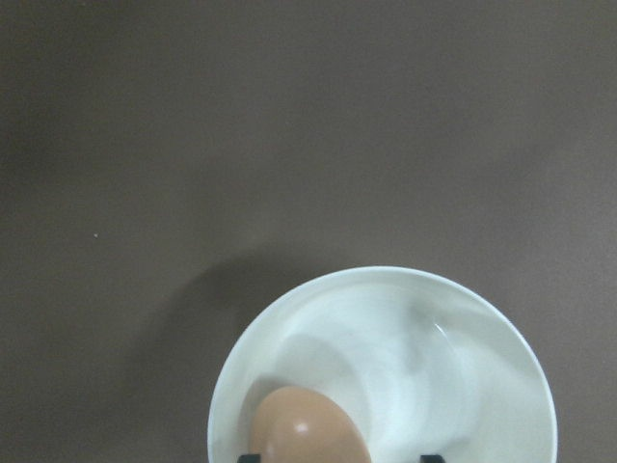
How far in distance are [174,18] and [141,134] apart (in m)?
0.05

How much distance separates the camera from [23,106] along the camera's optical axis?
20.2 cm

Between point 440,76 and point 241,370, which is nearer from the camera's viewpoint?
point 241,370

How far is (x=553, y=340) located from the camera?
0.647 ft

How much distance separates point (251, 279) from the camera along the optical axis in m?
0.20

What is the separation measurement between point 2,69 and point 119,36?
56 millimetres

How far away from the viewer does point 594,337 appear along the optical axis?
197mm

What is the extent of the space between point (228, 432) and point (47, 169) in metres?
0.14

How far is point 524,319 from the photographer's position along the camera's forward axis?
19.8 cm

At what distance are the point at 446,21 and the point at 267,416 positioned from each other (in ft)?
0.60

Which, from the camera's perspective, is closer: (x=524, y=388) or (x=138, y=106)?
(x=524, y=388)

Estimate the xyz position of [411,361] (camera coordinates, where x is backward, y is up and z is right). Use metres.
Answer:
(-0.196, -0.056, 0.045)

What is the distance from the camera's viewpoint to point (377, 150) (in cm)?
19.9

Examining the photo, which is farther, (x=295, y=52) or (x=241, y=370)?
(x=295, y=52)

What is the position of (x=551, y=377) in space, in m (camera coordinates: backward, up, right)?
(-0.197, -0.063, 0.107)

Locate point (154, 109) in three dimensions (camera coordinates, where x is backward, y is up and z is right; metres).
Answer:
(-0.201, 0.056, -0.069)

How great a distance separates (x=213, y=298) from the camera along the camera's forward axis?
0.657ft

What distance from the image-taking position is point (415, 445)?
195mm

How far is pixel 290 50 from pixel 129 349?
15.2cm

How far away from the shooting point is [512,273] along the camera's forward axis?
19.8 centimetres
